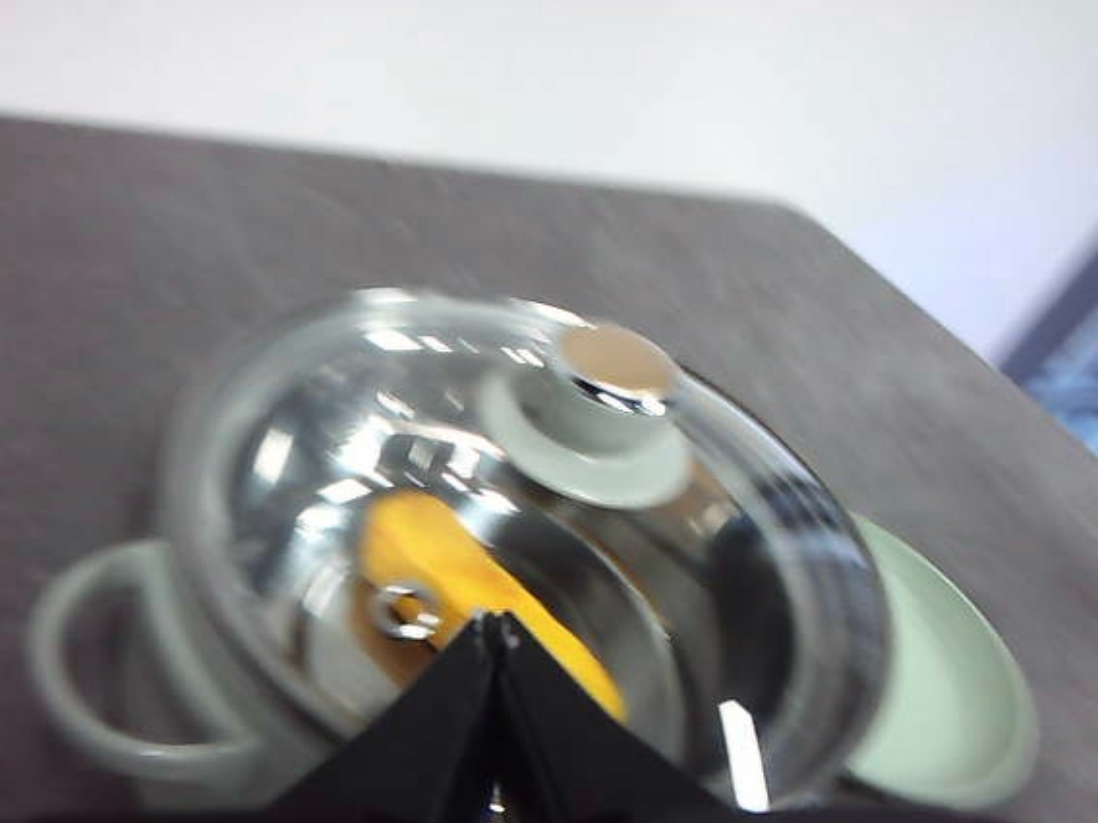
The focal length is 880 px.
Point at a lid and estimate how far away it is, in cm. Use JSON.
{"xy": [609, 478], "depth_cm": 25.6}
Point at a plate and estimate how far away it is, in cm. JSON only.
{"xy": [950, 738], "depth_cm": 46.7}
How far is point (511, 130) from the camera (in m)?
0.85
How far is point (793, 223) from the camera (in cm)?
102.2
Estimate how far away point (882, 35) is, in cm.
95.3
